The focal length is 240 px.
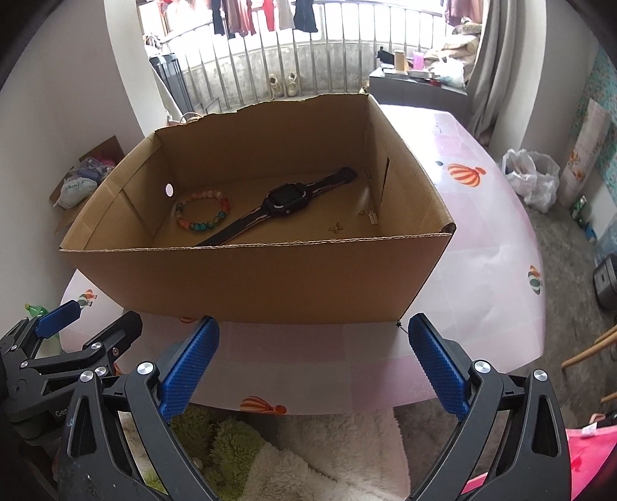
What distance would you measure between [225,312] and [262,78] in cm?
239.7

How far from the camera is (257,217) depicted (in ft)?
0.905

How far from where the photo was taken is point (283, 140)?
11.28 inches

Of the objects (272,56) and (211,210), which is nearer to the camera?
(211,210)

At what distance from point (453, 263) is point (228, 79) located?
246.0 centimetres

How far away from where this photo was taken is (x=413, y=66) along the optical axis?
100.7 cm

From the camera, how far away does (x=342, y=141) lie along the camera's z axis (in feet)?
0.949

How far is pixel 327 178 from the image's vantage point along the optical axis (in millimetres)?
309

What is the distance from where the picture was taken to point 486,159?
1.153 ft

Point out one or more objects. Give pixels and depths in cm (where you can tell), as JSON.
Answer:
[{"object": "black watch", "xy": [285, 200], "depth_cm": 27.6}, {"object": "multicoloured bead bracelet", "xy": [203, 214]}, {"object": "open cardboard box", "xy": [270, 281], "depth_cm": 13.9}, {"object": "white bag", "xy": [534, 179]}, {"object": "pink table", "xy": [494, 251], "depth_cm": 23.3}]

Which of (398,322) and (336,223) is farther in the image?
(336,223)

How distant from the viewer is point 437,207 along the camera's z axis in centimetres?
11.5

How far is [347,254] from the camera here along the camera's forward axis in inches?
4.53

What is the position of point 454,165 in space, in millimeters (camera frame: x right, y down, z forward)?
(240, -151, 336)

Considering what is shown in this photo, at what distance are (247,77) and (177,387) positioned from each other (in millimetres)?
2487

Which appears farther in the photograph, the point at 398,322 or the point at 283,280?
the point at 398,322

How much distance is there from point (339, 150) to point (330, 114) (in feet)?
0.178

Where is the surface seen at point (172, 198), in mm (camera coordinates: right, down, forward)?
(-224, -88, 322)
